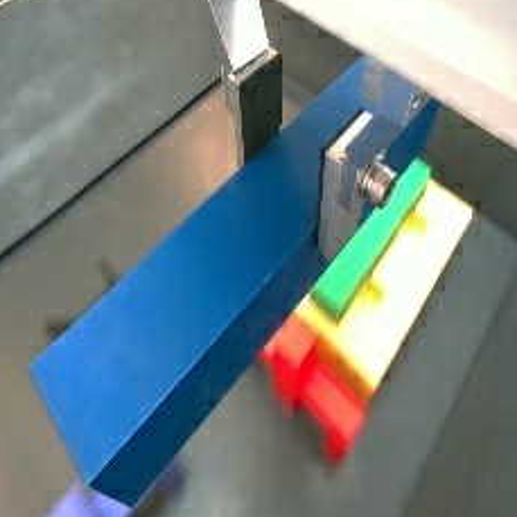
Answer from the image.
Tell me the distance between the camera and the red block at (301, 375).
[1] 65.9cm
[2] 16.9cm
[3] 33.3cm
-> 3
